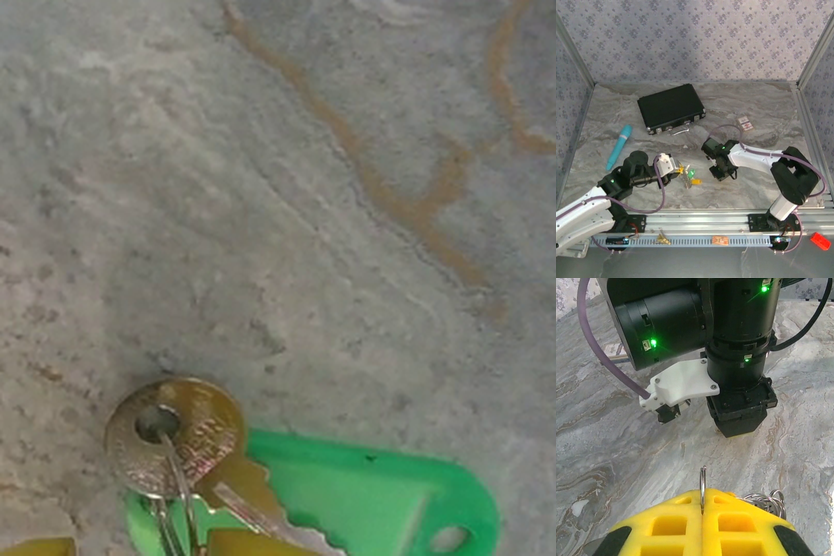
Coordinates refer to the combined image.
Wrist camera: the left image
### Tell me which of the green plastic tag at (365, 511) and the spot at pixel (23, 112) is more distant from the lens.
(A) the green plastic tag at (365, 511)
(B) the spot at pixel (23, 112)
(A)

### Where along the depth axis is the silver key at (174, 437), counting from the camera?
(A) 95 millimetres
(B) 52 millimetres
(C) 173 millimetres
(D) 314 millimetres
(A)

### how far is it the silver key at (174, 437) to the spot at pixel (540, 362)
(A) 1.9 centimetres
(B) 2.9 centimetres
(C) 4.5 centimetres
(C)

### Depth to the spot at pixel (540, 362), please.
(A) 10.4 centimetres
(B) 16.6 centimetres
(A)

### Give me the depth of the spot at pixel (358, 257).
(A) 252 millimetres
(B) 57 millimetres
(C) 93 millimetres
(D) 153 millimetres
(C)

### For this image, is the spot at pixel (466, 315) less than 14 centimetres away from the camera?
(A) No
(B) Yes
(B)

